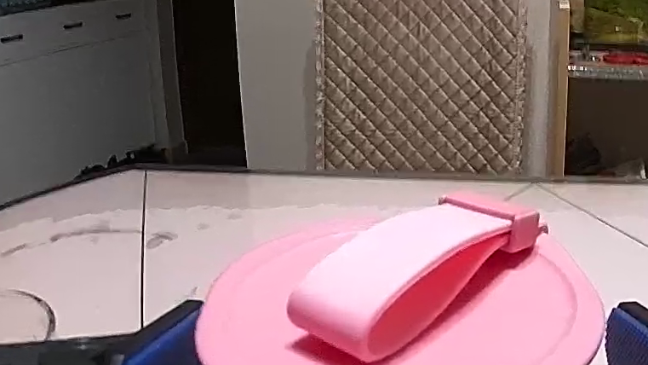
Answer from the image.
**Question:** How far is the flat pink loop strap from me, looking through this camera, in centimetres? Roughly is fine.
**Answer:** Approx. 11 centimeters

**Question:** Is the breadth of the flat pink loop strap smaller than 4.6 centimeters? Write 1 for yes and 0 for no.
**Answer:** 1

